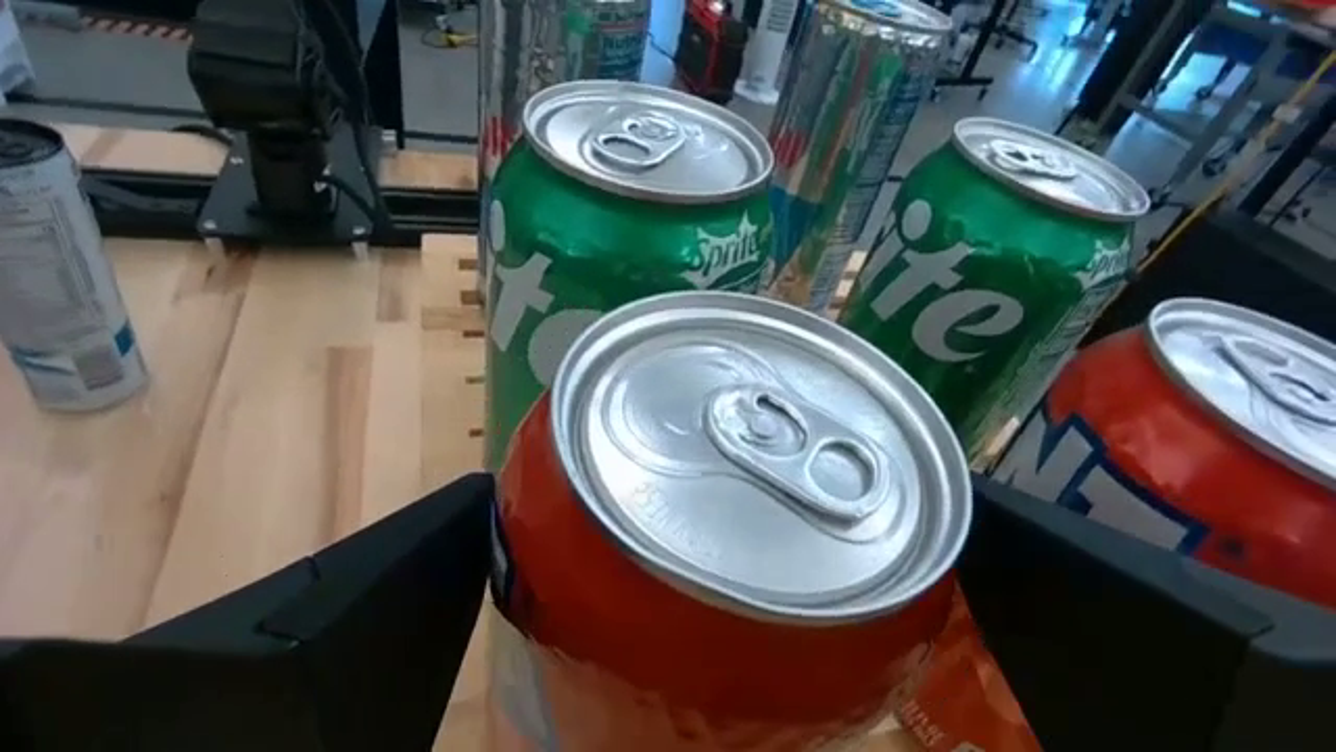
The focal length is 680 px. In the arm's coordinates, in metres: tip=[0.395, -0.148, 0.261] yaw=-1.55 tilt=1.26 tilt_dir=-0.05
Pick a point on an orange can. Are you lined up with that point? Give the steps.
Orange can: pixel (729, 546)
Spot straight below the gripper: (729, 496)
Offset right in the image ~ -0.008 m
Offset up in the image ~ -0.027 m
Image right, in the arm's axes = (cos(yaw), sin(yaw)) = (cos(-1.55), sin(-1.55)) = (0.021, -1.000)
Image up, in the arm's axes = (-sin(yaw), cos(yaw)) = (1.000, 0.021)
Move = offset right * image right + offset up * image up = -0.008 * (0.021, -1.000) + (-0.027) * (1.000, 0.021) = (-0.027, 0.007) m
Target = tip + move = (0.395, -0.148) + (-0.027, 0.007) = (0.368, -0.141) m
Length of the move = sqrt((-0.027)**2 + 0.007**2) = 0.028 m
Lined up (within 0.02 m)? 0.028 >= 0.02, so no
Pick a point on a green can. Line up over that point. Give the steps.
Green can: pixel (616, 230)
Spot straight below the gripper: (729, 496)
Offset right in the image ~ -0.024 m
Offset up in the image ~ 0.048 m
Image right, in the arm's axes = (cos(yaw), sin(yaw)) = (cos(-1.55), sin(-1.55)) = (0.021, -1.000)
Image up, in the arm's axes = (-sin(yaw), cos(yaw)) = (1.000, 0.021)
Move = offset right * image right + offset up * image up = -0.024 * (0.021, -1.000) + 0.048 * (1.000, 0.021) = (0.047, 0.025) m
Target = tip + move = (0.395, -0.148) + (0.047, 0.025) = (0.442, -0.123) m
Length of the move = sqrt(0.047**2 + 0.025**2) = 0.053 m
Lined up already (within 0.02 m)? 0.053 >= 0.02, so no
